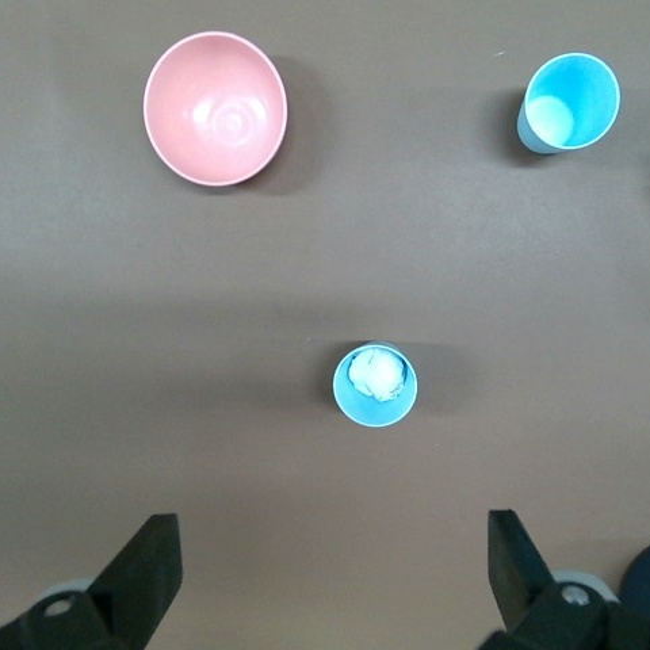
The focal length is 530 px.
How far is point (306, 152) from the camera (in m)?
0.52
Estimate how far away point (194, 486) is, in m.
0.59
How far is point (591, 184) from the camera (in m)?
0.51
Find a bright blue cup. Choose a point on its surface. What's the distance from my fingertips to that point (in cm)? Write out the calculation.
Where the fingertips would meet: at (335, 517), depth ≈ 16.4 cm
Bright blue cup: at (568, 102), depth ≈ 49.0 cm
Forward = object depth - fingertip depth = 49.0 - 16.4 = 32.6 cm
Right of the fingertips ≈ 19.7 cm
Down from the fingertips ≈ -27.1 cm
Total distance = √(forward² + right² + down²) = √(32.6² + 19.7² + (-27.1)²) = 46.7 cm
